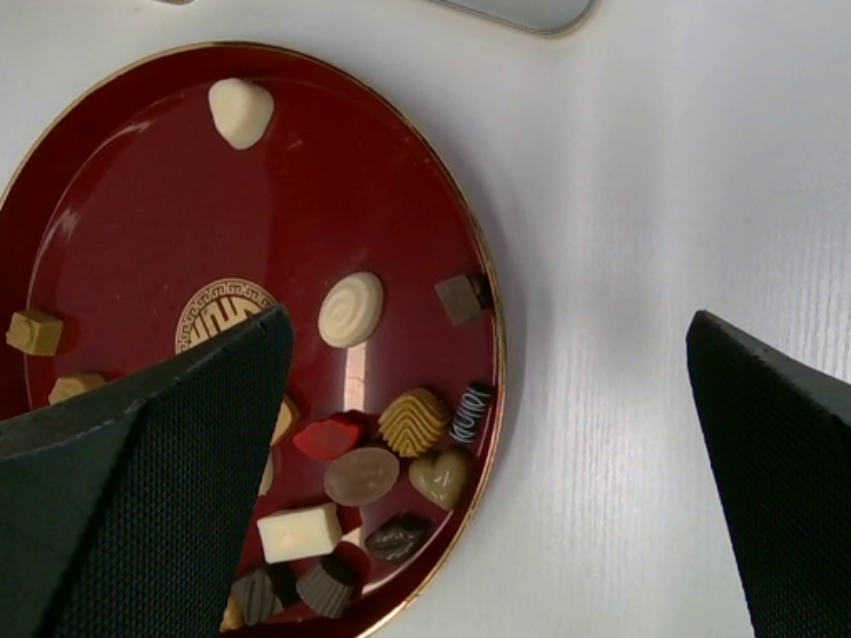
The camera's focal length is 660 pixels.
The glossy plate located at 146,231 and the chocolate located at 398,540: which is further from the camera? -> The glossy plate
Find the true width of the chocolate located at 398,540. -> 26 millimeters
